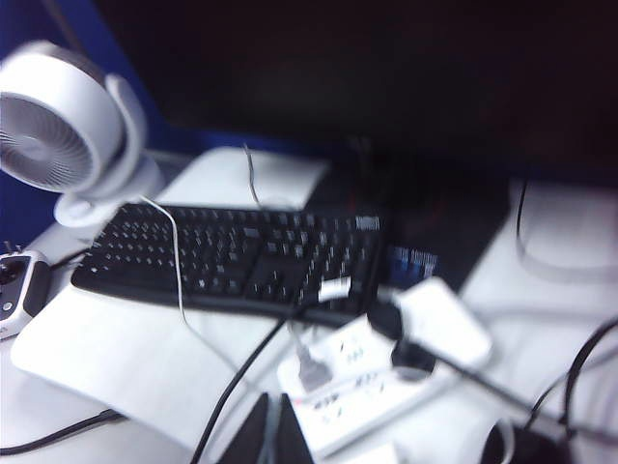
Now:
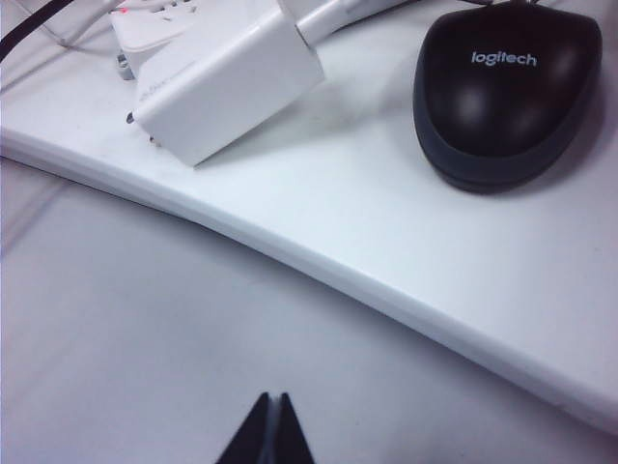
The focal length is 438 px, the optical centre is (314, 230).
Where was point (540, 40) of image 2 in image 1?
out of view
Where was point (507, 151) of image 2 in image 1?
out of view
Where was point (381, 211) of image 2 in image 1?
out of view
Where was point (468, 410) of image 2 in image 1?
out of view
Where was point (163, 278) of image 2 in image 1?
out of view
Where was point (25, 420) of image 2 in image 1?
out of view
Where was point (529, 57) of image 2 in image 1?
out of view
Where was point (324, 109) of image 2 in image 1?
out of view
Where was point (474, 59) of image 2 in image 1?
out of view
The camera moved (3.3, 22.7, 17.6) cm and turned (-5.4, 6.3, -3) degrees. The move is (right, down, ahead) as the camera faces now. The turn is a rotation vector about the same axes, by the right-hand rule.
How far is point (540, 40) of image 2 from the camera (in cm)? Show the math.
In image 1: out of view, so can't triangulate
Depth by eye ≈ 14.5 cm
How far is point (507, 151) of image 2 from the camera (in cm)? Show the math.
In image 1: out of view, so can't triangulate
Depth by eye ≈ 13.8 cm
